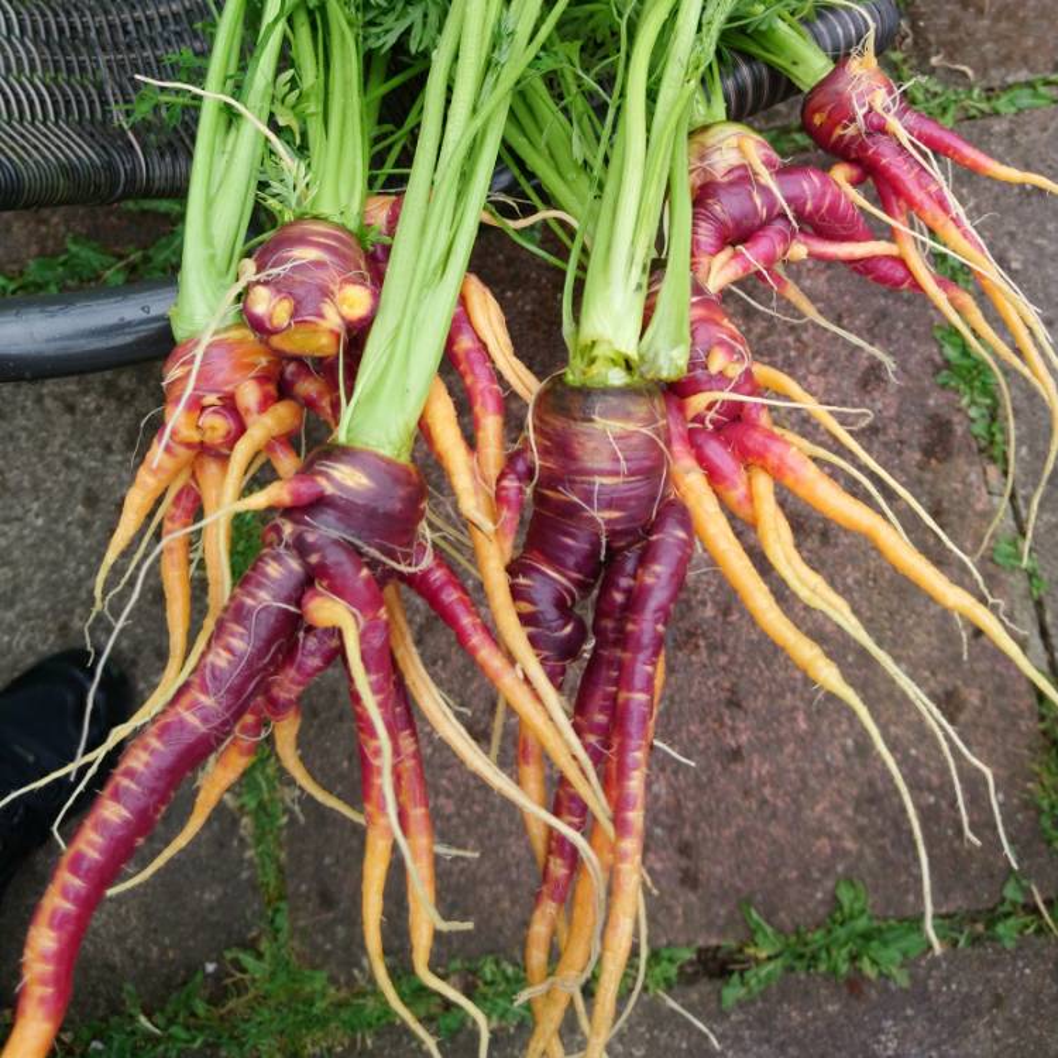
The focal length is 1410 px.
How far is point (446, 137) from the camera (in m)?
0.529
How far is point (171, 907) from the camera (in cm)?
68.6
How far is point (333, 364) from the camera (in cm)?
54.2
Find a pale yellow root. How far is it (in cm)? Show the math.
Pixel: (792, 642)
Edges: (677, 456), (940, 947)
Span in the image = sqrt((940 - 677)^2 + (947 - 456)^2) = 557 px
True span: about 21.0 cm
Depth = focal length * true span / span in the image = 1410 * 21.0 / 557 = 53.2 cm
